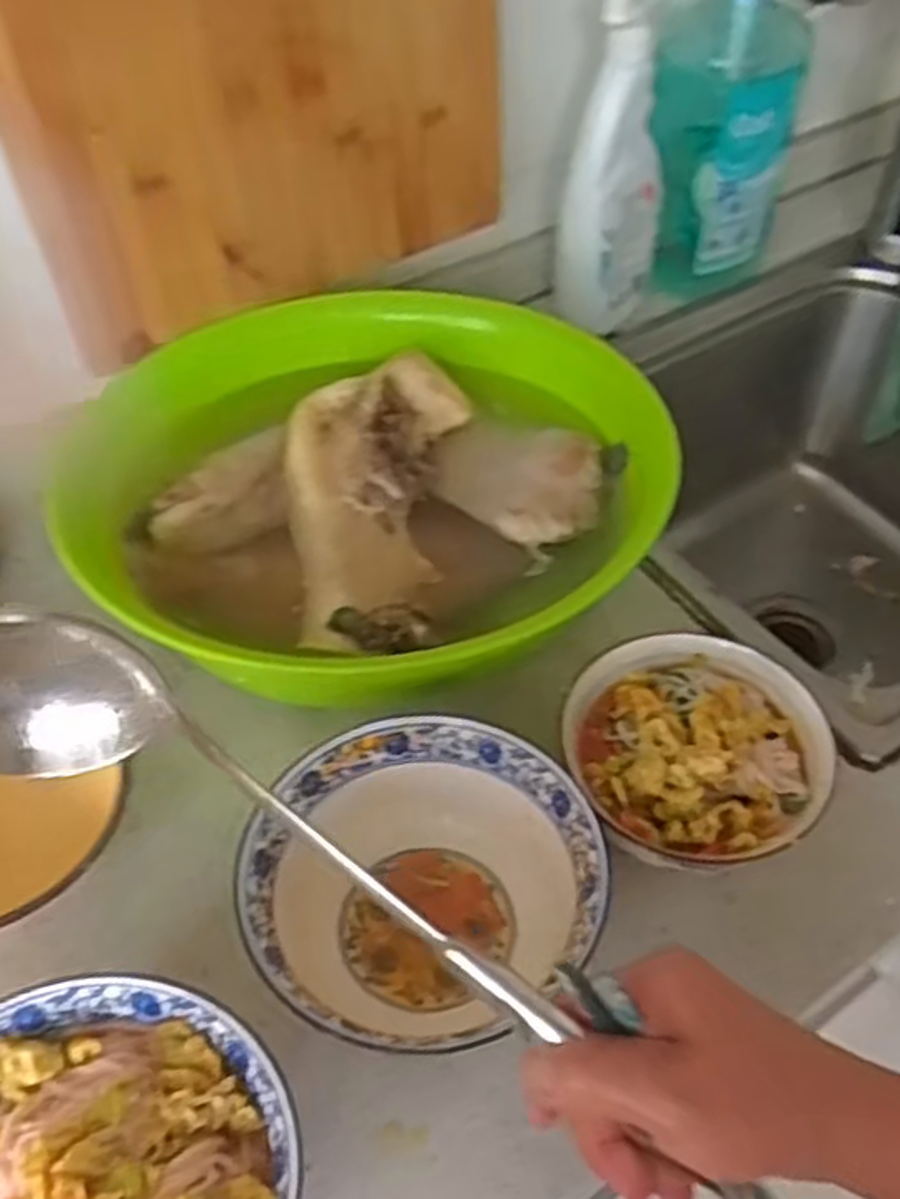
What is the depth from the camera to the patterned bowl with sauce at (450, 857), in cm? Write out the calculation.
Edges: (233, 884), (612, 884)
Physical size across the line of sight ≈ 19.4 cm
Apparent size = 612 - 233 = 379 px
Focal length ≈ 1030 px
Distance from the camera = focal length × physical size / apparent size = 1030 × 19.4 / 379 = 52.7 cm
